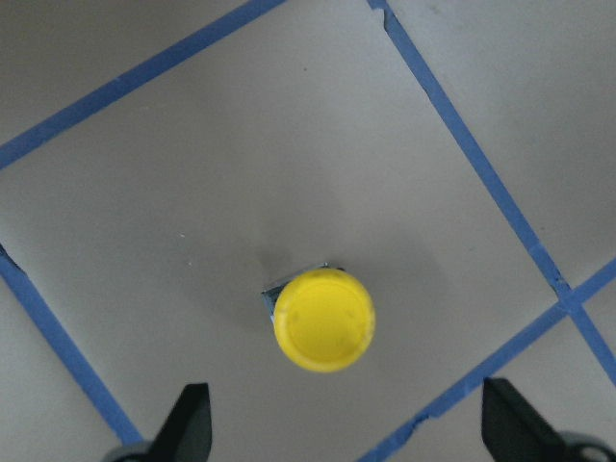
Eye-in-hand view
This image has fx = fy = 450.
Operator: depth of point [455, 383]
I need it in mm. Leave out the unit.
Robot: 251
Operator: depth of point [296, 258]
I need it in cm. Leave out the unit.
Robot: 24.2
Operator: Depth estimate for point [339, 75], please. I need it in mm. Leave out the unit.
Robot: 251
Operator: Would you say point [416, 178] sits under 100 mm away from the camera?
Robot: no
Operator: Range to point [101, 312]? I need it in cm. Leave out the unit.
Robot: 22.7
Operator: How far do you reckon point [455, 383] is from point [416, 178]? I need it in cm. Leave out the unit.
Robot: 11.7
